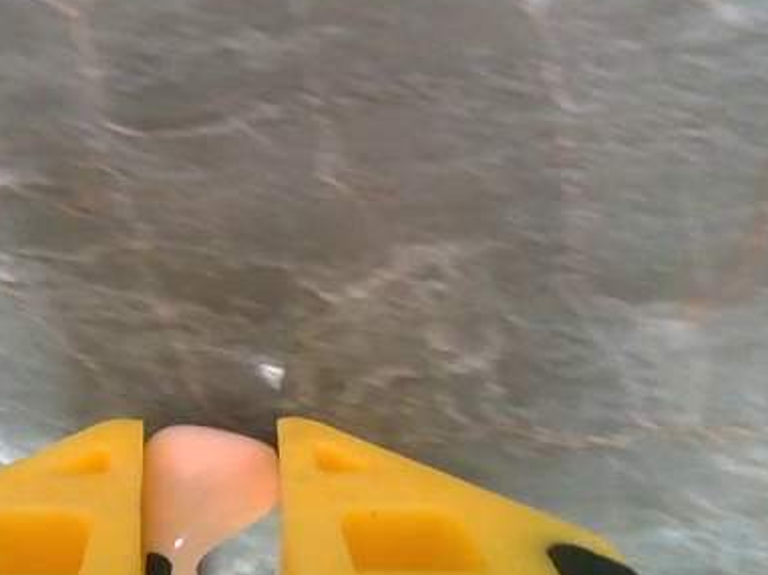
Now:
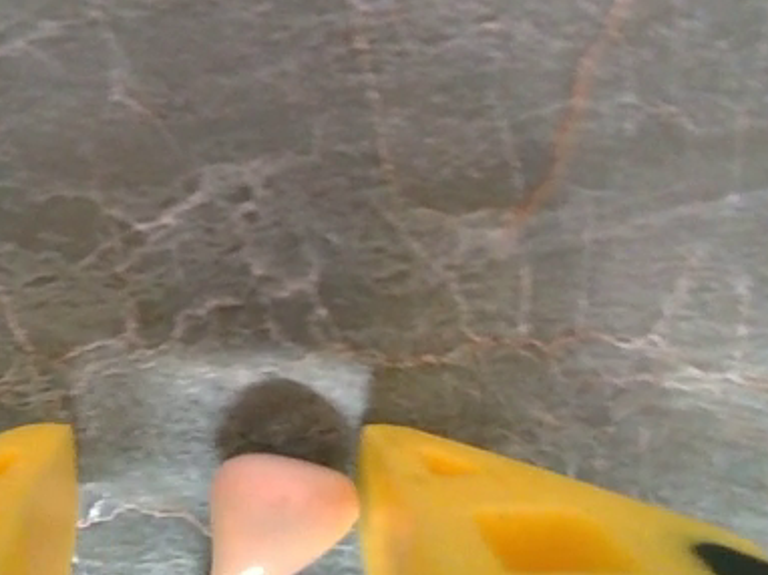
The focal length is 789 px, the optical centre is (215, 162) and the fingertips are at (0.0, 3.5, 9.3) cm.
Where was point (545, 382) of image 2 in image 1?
[712, 472]
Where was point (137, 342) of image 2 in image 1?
[311, 406]
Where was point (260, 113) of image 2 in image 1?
[459, 200]
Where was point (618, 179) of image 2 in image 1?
out of view
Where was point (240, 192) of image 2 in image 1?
[429, 271]
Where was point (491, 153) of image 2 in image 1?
[680, 250]
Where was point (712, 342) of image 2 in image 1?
out of view
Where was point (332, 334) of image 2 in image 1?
[503, 411]
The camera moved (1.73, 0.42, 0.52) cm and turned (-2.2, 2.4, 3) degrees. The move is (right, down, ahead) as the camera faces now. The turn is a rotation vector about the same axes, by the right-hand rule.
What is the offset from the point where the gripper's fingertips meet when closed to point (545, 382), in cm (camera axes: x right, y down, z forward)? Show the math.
Match in image 1: (712, 472)
Lens distortion: small
Without the rotation = (712, 472) rotated by (2.2, -2.4, -3) degrees = (675, 406)
Shift in x = 675 − 545 = 130 px
Pixels from centre = 675 − 215 = 460 px
Depth = (focal length × move right − pixels from centre × move ahead) ÷ shift = (789 × 1.73 − 460 × 0.52) ÷ 130 = (1364.97 − 239.2) ÷ 130 = 1125.77 ÷ 130 = 8.7 cm
Right of the camera = (x − centre x) × depth ÷ focal length = (545 − 215) × 8.7 ÷ 789 = 3.6 cm
Down from the camera = (y − centre y) × depth ÷ focal length = (382 − 162) × 8.7 ÷ 789 = 2.4 cm
Offset = (right, down, depth) − fingertips = (3.6, 2.4, 8.7) − (0.0, 3.5, 9.3) = (3.6, -1.1, -0.6) cm
If I closed now, would that point be between the fingertips? maybe
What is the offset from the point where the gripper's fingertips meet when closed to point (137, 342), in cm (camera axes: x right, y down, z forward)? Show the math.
Match in image 1: (311, 406)
Lens distortion: small
Without the rotation = (311, 406) rotated by (2.2, -2.4, -3) degrees = (288, 368)
Shift in x = 288 − 137 = 151 px
Pixels from centre = 288 − 215 = 73 px
Depth = (focal length × move right − pixels from centre × move ahead) ÷ shift = (789 × 1.73 − 73 × 0.52) ÷ 151 = (1364.97 − 37.96) ÷ 151 = 1327.01 ÷ 151 = 8.8 cm
Right of the camera = (x − centre x) × depth ÷ focal length = (137 − 215) × 8.8 ÷ 789 = -0.9 cm
Down from the camera = (y − centre y) × depth ÷ focal length = (342 − 162) × 8.8 ÷ 789 = 2.0 cm
Offset = (right, down, depth) − fingertips = (-0.9, 2.0, 8.8) − (0.0, 3.5, 9.3) = (-0.9, -1.5, -0.5) cm
If I closed now, would that point be between the fingertips? maybe
